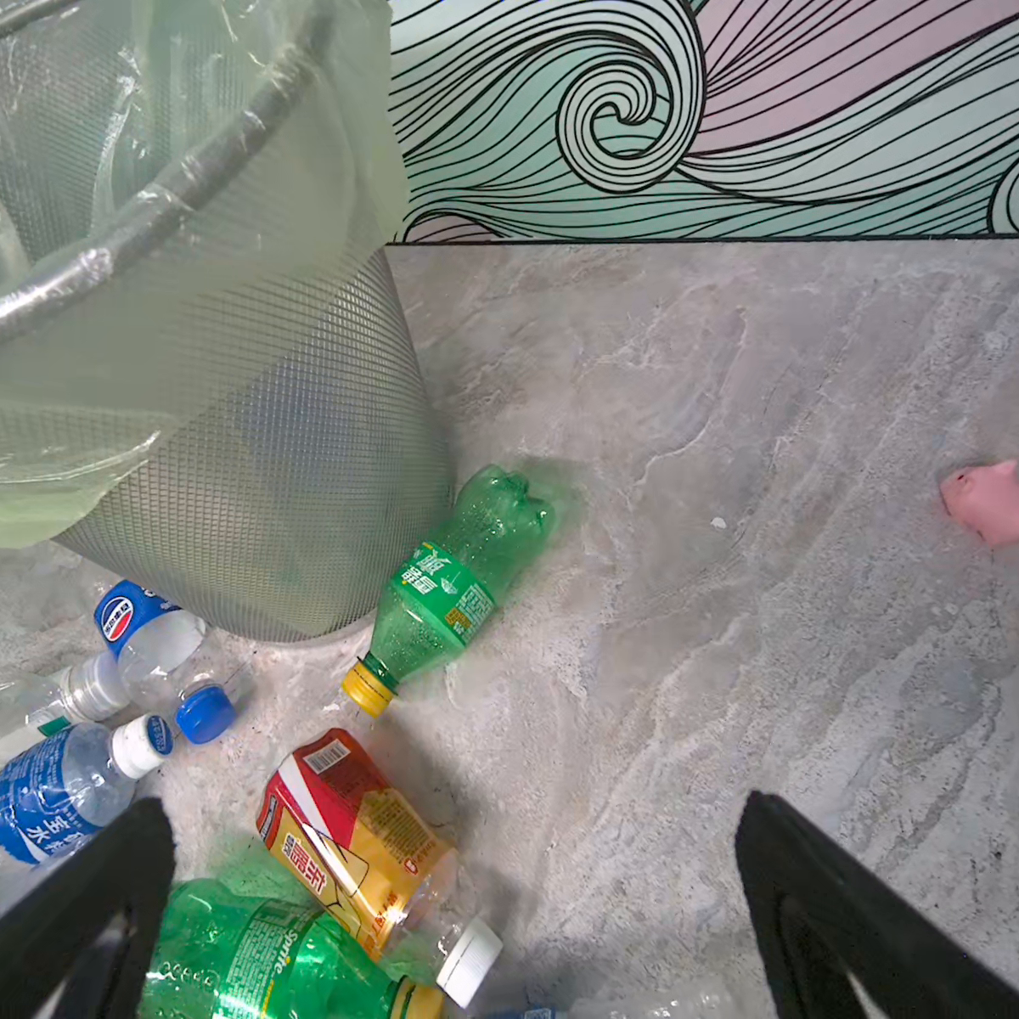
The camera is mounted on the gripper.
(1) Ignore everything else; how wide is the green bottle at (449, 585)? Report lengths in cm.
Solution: Roughly 5.6 cm
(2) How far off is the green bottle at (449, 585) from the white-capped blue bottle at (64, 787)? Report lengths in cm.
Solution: Roughly 24.6 cm
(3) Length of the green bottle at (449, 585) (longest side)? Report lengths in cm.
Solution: Roughly 16.0 cm
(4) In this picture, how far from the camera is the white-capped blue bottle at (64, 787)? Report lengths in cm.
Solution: Roughly 32.8 cm
